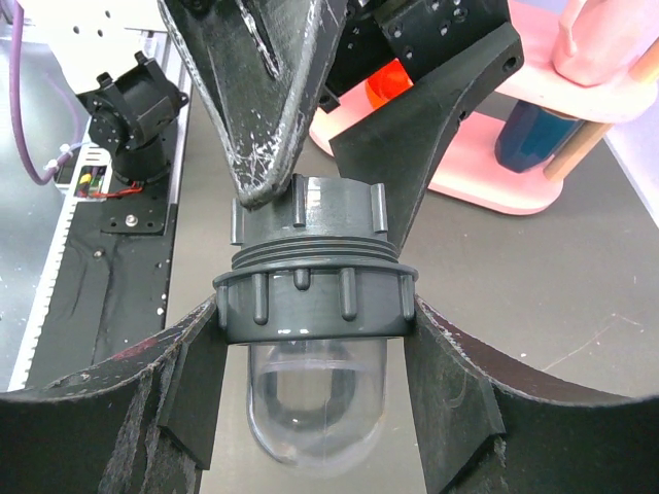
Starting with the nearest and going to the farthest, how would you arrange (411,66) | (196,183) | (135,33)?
(411,66), (196,183), (135,33)

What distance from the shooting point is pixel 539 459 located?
0.187ft

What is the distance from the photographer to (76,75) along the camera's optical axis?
0.37 metres

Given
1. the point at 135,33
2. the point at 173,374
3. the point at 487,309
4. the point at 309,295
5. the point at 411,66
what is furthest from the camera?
the point at 135,33

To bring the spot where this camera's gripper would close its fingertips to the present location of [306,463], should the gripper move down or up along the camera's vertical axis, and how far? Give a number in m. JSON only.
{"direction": "down", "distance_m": 0.042}

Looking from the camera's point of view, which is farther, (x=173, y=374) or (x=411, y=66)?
(x=411, y=66)

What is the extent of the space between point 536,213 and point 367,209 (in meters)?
0.56

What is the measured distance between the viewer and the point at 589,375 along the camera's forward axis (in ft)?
1.54

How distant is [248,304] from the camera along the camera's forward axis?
114mm

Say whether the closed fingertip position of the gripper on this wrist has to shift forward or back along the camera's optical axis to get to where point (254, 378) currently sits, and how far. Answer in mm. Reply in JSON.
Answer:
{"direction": "back", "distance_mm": 25}

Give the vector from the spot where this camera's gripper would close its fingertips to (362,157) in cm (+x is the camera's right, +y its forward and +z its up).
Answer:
(2.0, 5.0, 6.6)

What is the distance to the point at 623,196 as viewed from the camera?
644 mm

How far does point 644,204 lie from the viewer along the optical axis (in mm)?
642

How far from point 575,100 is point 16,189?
0.64m

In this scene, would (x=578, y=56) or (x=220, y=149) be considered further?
(x=220, y=149)

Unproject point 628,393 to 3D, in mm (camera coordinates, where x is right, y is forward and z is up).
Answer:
(348, 464, -167)

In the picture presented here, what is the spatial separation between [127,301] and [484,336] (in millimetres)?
404

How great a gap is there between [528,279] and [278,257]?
0.50 m

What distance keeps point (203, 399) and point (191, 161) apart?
0.49 m

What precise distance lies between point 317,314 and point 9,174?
21.78 inches

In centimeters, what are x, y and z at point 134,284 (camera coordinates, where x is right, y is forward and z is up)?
(-21.3, 43.9, -3.7)

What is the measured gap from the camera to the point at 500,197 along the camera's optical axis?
22.08 inches

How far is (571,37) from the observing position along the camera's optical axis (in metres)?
0.39

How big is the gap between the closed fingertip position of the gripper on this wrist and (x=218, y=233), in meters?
0.37

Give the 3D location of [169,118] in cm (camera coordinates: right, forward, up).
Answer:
(-17.5, 43.8, 14.4)

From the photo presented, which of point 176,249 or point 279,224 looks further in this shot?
point 176,249

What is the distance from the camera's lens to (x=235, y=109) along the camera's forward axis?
0.12 meters
